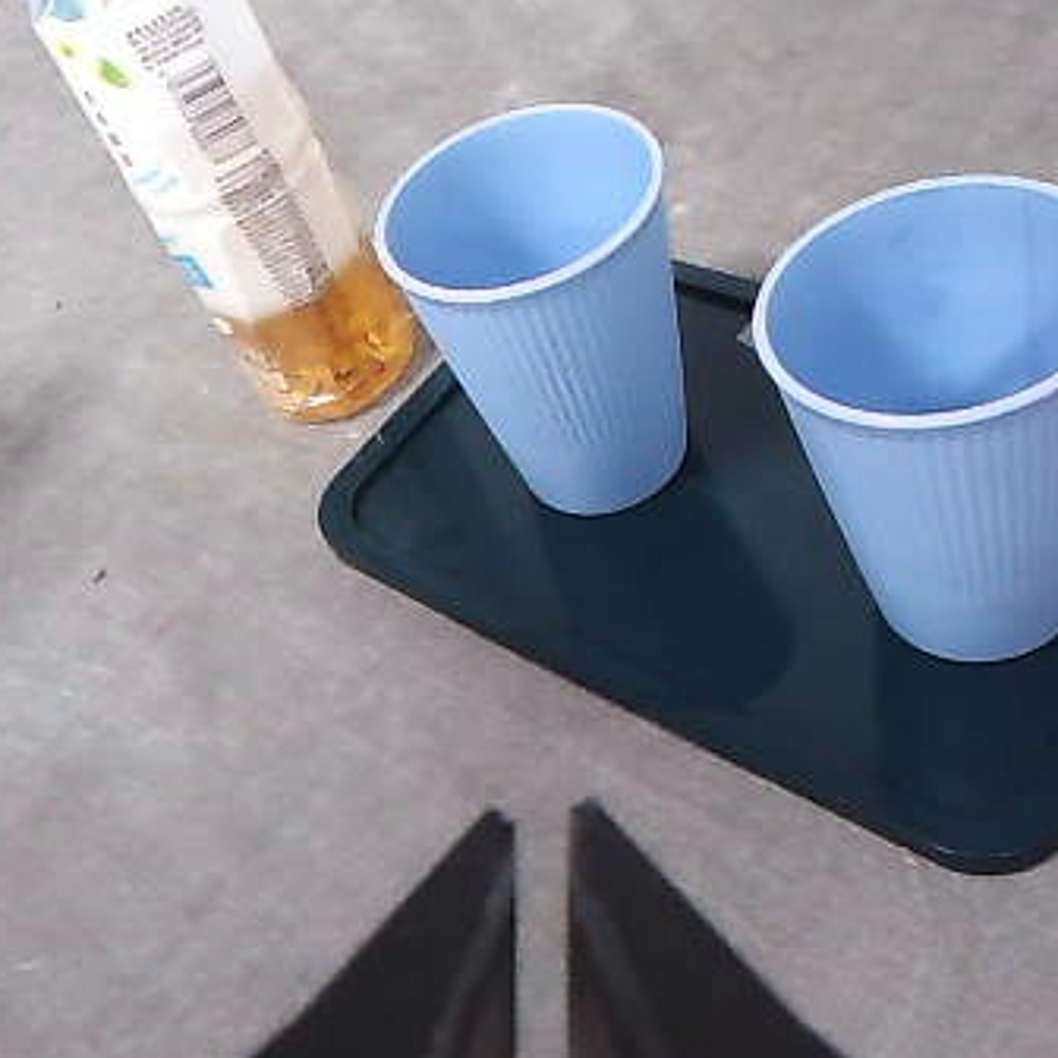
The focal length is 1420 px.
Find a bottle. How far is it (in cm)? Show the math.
Position in the image: (155, 45)
Edge pixels: (117, 164), (281, 69)
Size in pixels = sqrt((281 - 117)^2 + (164 - 69)^2) = 190 px
True size ≈ 6.1 cm
Depth = focal length * true size / size in pixels = 1420 * 6.1 / 190 = 45.6 cm
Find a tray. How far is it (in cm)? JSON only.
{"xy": [710, 606], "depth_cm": 41.8}
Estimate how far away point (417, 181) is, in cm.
41.5
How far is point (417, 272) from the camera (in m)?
0.41
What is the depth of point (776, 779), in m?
0.38
